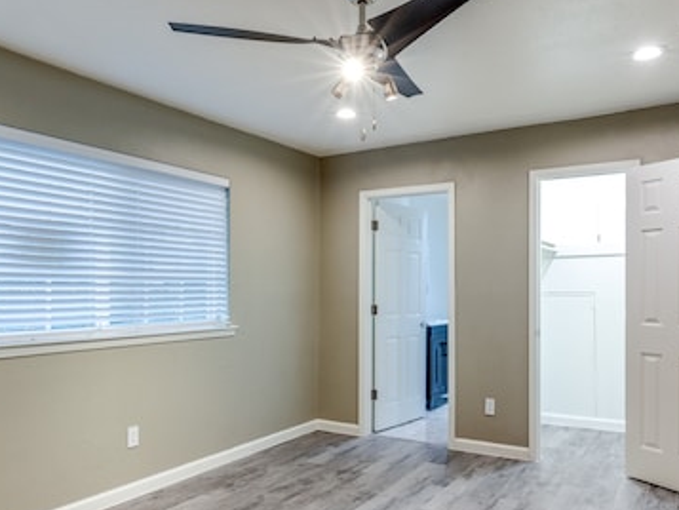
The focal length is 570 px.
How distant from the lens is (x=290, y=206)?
4878 millimetres

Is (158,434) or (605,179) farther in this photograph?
(605,179)

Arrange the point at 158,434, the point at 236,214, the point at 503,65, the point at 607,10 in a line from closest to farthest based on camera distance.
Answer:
1. the point at 607,10
2. the point at 503,65
3. the point at 158,434
4. the point at 236,214

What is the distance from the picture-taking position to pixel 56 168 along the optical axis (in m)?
3.22

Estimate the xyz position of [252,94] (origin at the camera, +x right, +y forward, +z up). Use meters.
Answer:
(-0.53, 3.63, 0.98)

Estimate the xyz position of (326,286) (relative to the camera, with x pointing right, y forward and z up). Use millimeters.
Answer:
(-110, 5120, -291)

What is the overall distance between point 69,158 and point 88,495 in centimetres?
189

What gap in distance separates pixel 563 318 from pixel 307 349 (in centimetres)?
232

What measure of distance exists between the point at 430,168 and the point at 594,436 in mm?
2607

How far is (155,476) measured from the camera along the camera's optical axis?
358cm

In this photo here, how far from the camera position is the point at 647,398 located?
3465mm

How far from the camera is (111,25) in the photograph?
274cm

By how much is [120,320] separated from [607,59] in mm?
3122

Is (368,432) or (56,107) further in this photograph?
(368,432)

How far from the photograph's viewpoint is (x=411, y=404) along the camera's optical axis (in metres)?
5.35

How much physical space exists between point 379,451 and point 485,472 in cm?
89

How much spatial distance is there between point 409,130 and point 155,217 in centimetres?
195

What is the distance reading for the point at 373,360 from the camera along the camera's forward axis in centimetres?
493

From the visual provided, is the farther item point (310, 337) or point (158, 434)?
point (310, 337)

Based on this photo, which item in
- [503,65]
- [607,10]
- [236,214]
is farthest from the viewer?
[236,214]

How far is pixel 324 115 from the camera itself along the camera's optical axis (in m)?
4.02

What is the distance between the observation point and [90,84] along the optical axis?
340 cm

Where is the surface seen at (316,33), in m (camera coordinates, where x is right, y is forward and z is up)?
(-0.10, 2.75, 1.03)
